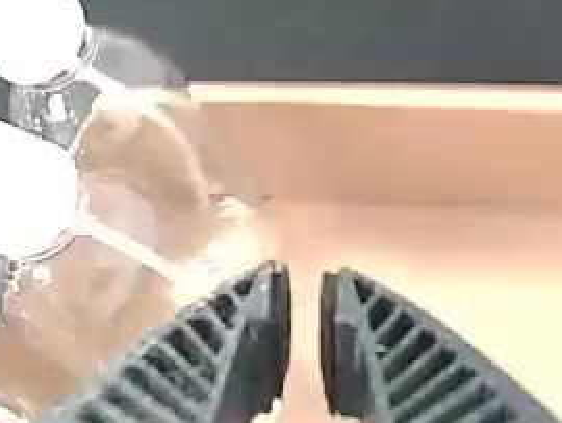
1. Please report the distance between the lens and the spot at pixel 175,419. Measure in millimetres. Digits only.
102
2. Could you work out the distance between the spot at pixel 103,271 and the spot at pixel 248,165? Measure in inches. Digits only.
3.1
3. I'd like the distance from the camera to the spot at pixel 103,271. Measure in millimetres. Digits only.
200
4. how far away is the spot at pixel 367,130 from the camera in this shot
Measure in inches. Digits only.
9.5
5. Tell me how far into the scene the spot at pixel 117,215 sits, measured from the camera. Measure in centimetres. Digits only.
20.3
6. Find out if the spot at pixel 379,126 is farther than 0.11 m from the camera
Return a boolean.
True
